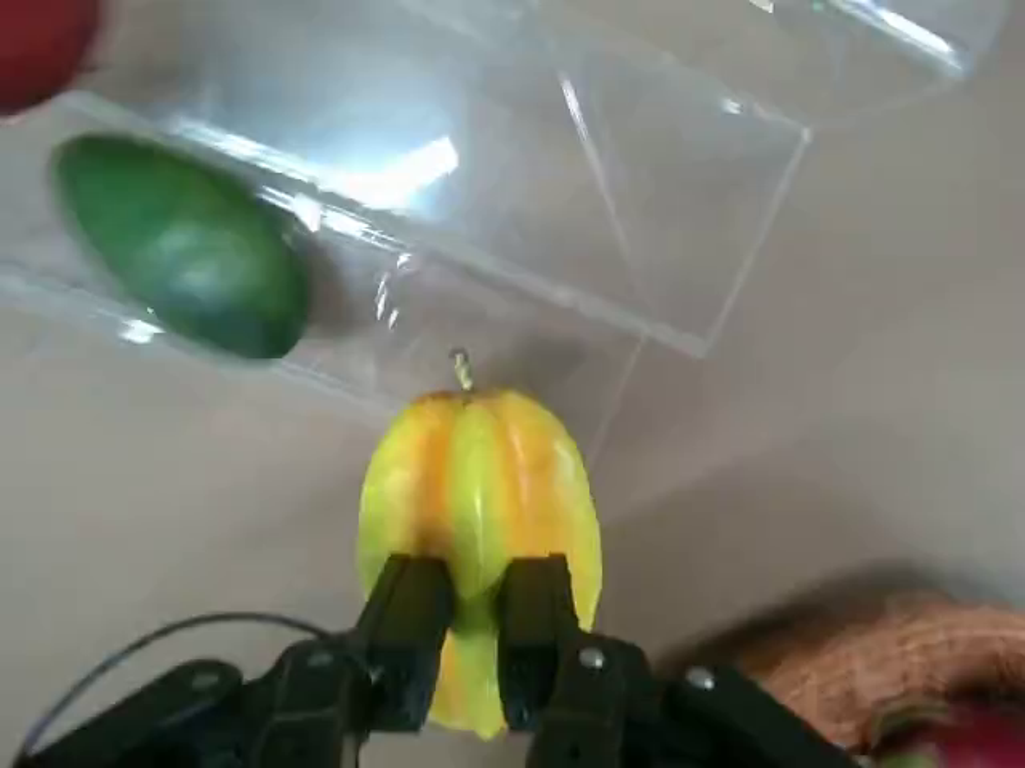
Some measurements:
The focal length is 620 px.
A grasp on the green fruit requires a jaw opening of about 5.3 centimetres.
